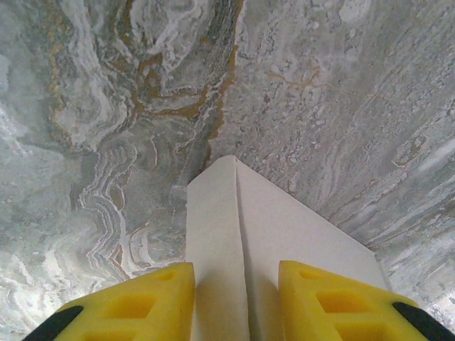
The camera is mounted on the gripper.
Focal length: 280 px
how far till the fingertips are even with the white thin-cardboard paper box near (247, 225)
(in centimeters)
Approximately 1.4 centimeters.

